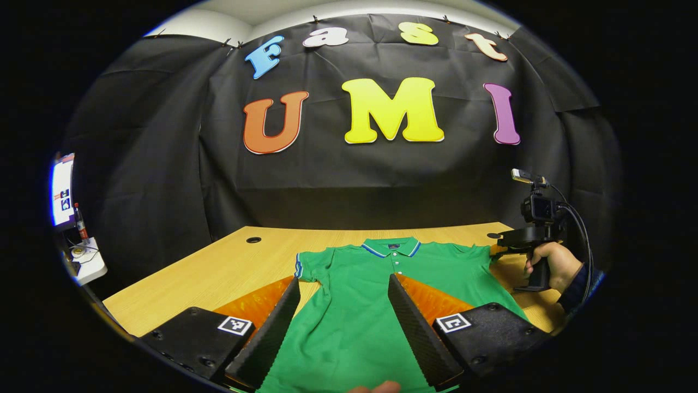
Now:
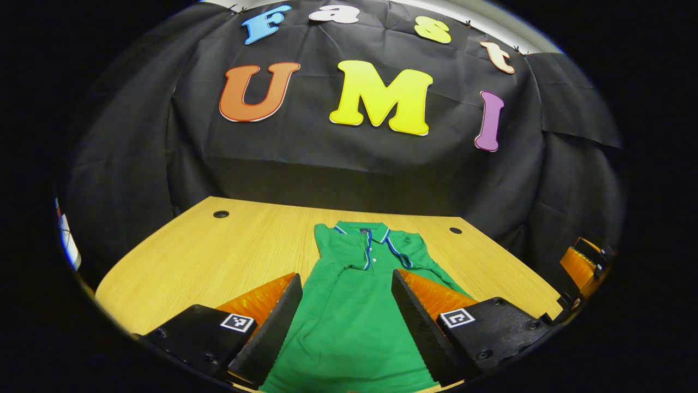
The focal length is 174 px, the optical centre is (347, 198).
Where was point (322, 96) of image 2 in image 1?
[334, 119]
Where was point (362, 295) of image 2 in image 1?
[382, 310]
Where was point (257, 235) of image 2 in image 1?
[285, 255]
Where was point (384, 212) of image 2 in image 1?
[415, 226]
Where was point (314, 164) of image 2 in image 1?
[338, 186]
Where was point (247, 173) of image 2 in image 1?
[276, 199]
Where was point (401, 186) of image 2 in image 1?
[429, 198]
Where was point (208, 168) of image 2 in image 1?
[240, 198]
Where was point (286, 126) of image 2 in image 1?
[306, 153]
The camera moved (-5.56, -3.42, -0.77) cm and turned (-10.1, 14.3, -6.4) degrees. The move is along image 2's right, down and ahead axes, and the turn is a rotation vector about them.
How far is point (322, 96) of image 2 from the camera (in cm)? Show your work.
In image 1: (334, 119)
Lens distortion: too large to triangulate
Depth ≈ 49.5 cm
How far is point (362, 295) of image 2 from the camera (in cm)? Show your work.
In image 1: (382, 310)
Lens distortion: too large to triangulate
Depth ≈ 27.8 cm
